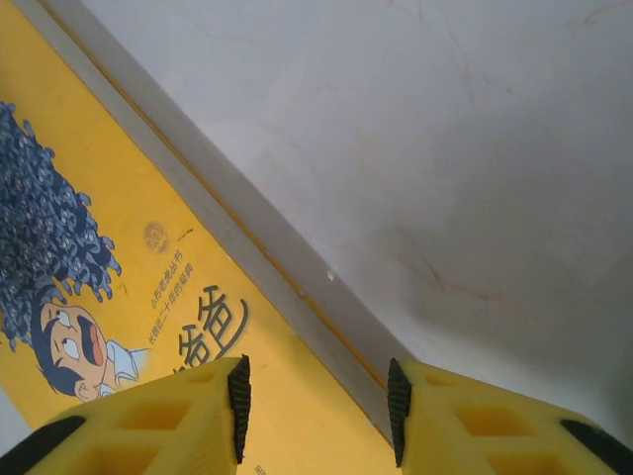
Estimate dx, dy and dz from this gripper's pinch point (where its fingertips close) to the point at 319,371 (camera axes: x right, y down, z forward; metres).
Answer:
(0.000, 0.003, 0.013)

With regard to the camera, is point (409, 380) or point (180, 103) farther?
point (180, 103)

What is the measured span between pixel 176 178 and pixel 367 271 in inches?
2.53

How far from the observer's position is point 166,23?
0.120 metres

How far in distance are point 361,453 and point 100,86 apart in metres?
0.138

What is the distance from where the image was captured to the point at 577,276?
8.9 centimetres

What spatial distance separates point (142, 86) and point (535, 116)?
0.381 feet

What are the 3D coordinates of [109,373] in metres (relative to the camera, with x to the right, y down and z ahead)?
(-0.076, 0.050, 0.142)

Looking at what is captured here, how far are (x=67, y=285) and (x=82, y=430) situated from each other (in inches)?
3.90

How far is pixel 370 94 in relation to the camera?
0.100 m

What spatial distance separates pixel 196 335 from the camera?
0.397 ft

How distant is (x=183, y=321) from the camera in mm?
122

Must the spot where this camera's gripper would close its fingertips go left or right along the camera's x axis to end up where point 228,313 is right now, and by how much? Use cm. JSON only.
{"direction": "left", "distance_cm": 2.7}

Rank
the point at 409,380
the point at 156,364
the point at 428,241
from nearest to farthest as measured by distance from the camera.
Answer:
the point at 409,380, the point at 428,241, the point at 156,364

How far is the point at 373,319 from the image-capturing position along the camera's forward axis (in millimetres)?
111

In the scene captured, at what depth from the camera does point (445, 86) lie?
9.3 centimetres

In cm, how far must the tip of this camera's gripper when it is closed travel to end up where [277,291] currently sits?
2.9

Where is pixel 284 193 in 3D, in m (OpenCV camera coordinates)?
(-0.009, -0.013, 0.114)

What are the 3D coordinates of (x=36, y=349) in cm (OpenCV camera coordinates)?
(-11.4, 4.6, 15.8)

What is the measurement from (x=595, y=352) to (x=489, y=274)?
2.9 cm

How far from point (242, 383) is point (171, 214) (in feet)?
0.184

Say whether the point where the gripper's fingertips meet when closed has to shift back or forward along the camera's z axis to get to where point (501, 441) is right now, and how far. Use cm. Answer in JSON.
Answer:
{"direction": "back", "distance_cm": 3.5}

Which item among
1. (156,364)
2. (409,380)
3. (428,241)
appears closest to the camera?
(409,380)

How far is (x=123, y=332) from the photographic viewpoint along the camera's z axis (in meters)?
0.134

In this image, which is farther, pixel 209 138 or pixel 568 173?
pixel 209 138

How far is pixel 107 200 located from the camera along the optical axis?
0.413 ft

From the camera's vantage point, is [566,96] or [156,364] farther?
[156,364]
